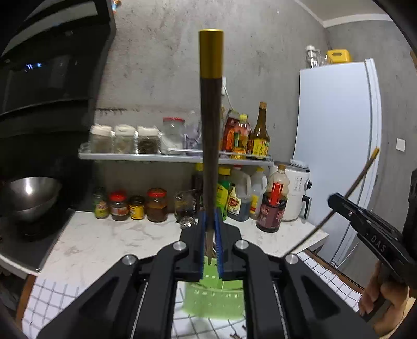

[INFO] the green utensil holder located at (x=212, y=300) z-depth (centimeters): 23.6
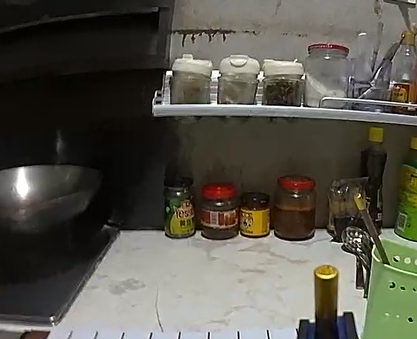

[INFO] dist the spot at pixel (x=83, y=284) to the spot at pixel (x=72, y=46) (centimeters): 51.5
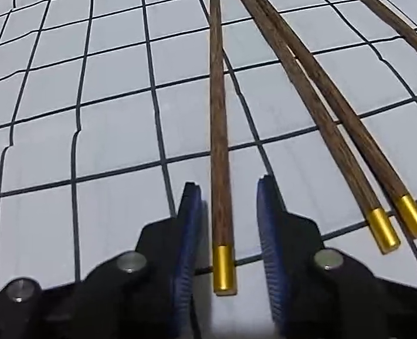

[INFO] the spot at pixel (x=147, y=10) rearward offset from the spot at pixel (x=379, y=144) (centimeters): 8.5
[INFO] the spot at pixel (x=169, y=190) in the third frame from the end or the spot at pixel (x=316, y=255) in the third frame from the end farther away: spot at pixel (x=169, y=190) in the third frame from the end
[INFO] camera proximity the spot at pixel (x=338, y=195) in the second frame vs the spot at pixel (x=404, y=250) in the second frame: spot at pixel (x=404, y=250) in the second frame
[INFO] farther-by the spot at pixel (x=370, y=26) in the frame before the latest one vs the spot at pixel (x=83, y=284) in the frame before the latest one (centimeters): 17.0
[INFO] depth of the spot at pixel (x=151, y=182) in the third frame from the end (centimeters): 67.2
